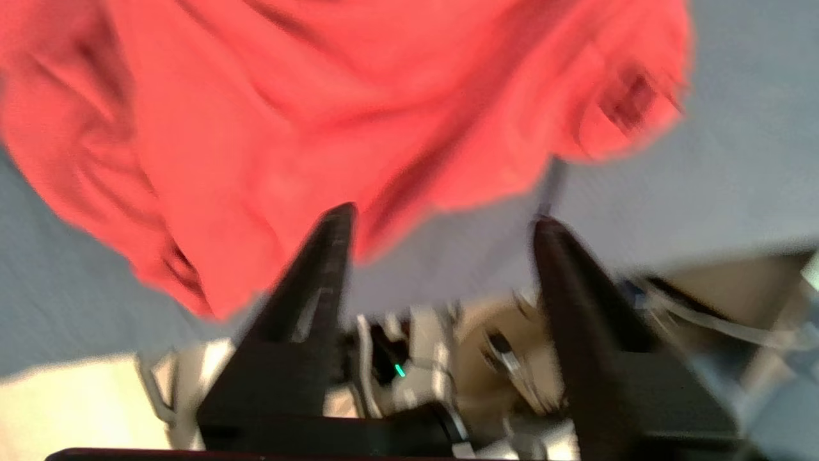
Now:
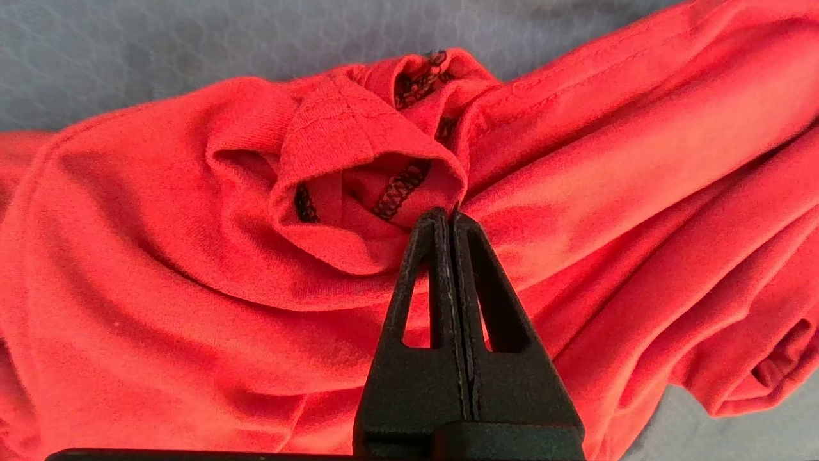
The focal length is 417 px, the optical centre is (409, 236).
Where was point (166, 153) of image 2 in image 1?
out of view
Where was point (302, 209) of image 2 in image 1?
out of view
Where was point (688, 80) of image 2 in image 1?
out of view
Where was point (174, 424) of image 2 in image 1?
[215, 135]
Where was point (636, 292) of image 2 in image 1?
[526, 63]
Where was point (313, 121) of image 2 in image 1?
out of view
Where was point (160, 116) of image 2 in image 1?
out of view
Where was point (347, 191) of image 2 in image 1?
out of view
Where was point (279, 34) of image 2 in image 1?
out of view
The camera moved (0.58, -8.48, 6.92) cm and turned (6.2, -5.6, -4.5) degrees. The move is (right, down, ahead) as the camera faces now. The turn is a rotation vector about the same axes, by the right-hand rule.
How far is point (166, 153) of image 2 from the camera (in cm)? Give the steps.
In image 1: out of view, so can't triangulate
Estimated depth ≈ 11.1 cm
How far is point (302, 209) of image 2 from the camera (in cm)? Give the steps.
In image 1: out of view, so can't triangulate
Estimated depth ≈ 11.9 cm
